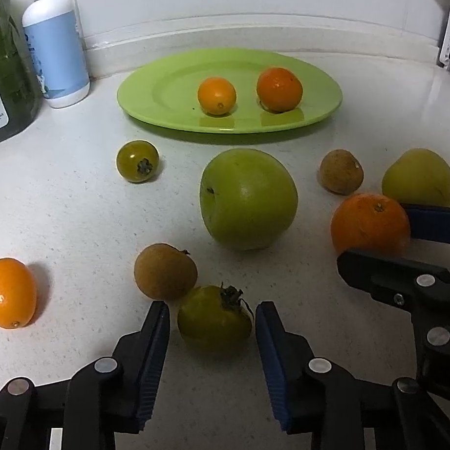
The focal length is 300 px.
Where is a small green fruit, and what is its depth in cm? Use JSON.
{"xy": [138, 160], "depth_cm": 18.0}
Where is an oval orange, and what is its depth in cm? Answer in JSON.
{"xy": [9, 292], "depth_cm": 11.5}
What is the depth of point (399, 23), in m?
0.396
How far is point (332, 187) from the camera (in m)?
0.176
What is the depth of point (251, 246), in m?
0.140
